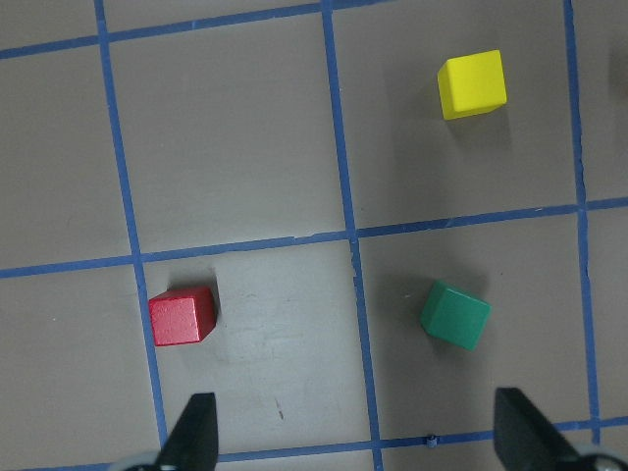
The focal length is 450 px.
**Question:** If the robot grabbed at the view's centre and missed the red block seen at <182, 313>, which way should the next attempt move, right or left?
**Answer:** Left

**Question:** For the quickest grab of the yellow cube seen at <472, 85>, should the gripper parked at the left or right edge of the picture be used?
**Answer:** Right

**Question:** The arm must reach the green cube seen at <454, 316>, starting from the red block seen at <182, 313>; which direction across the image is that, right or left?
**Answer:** Right

